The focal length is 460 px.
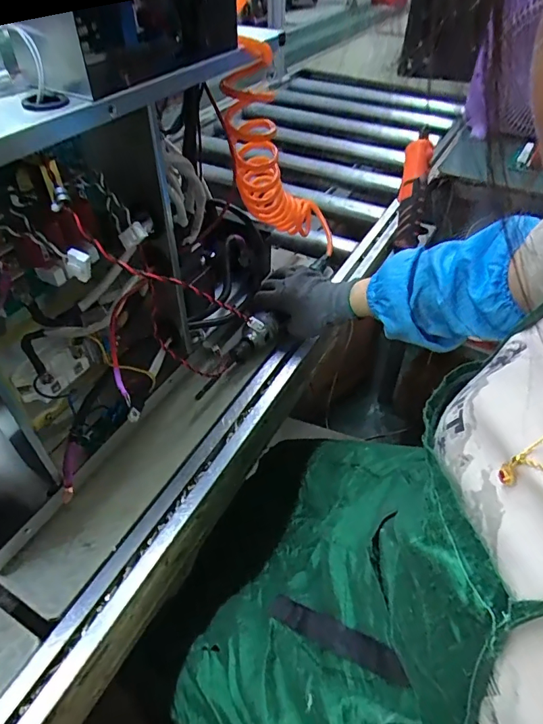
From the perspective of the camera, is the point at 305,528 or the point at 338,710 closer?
the point at 338,710

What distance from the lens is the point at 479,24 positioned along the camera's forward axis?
1.38m

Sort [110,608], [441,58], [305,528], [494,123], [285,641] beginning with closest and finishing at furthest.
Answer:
[110,608] < [285,641] < [305,528] < [494,123] < [441,58]

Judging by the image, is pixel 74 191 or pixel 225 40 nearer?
pixel 74 191

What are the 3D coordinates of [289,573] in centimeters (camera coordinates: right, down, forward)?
(2.2, 26.1, 56.2)

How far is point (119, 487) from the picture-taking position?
18.37 inches

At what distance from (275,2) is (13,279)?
1.53m

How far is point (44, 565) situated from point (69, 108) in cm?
38.0

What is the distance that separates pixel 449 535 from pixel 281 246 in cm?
58.2

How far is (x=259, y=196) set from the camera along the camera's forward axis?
23.68 inches

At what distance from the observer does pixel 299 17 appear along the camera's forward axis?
4.888 feet

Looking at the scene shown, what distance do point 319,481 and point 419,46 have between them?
1444 millimetres

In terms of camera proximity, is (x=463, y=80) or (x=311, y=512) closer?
(x=311, y=512)

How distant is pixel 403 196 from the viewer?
793 millimetres

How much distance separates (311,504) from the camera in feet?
2.03

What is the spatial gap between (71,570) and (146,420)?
16.5cm

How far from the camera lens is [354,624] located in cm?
42.2

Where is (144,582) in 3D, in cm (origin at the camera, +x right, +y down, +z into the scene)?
(-11.4, 19.8, 40.8)

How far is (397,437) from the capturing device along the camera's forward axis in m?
1.34

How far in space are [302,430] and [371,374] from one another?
326 millimetres

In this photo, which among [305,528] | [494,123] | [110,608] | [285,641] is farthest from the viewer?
[494,123]

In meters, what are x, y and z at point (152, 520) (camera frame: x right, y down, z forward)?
(-0.117, 0.156, 0.449)

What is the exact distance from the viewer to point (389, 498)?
469mm
